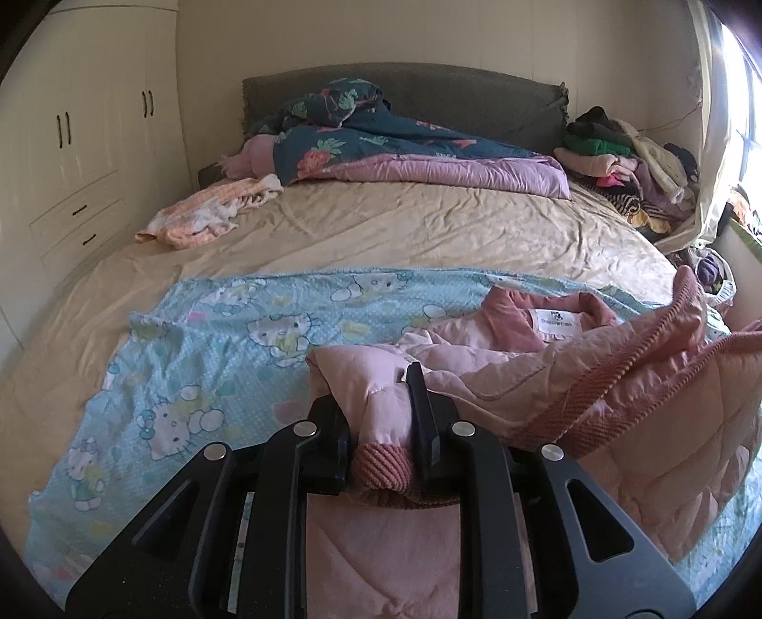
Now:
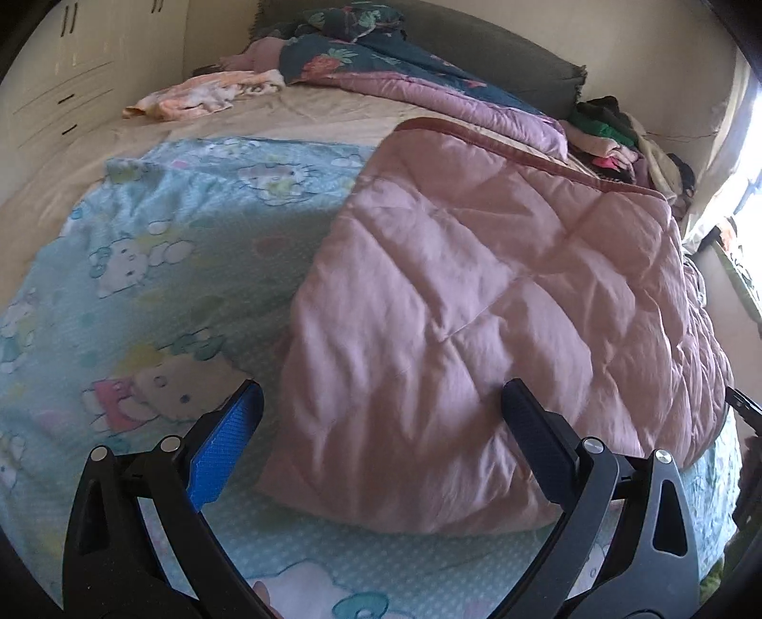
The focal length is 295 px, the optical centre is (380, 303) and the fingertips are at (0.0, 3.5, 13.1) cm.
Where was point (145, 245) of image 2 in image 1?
[183, 412]
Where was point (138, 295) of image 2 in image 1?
[187, 462]
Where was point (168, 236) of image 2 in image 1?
[200, 404]
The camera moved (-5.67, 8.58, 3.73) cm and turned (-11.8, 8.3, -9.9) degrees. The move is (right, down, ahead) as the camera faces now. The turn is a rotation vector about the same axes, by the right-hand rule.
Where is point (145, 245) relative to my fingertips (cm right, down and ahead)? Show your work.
Match in image 1: (183, 412)
Lens distortion: too large to triangulate
Depth ≈ 21.6 cm
Right of the camera ≈ -23.1 cm
Down from the camera ≈ -5.7 cm
Offset = (right, down, depth) - fingertips = (-23.1, -5.7, 21.6) - (0.0, 3.5, 13.1) = (-23.1, -9.2, 8.5) cm
Between the fingers? no
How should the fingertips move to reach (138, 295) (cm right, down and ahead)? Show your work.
Match in image 1: (187, 462)
Lens distortion: too large to triangulate
Depth ≈ 18.0 cm
Right of the camera ≈ -19.9 cm
Down from the camera ≈ -0.6 cm
Offset = (right, down, depth) - fingertips = (-19.9, -0.6, 18.0) - (0.0, 3.5, 13.1) = (-19.9, -4.1, 4.9) cm
Between the fingers? no
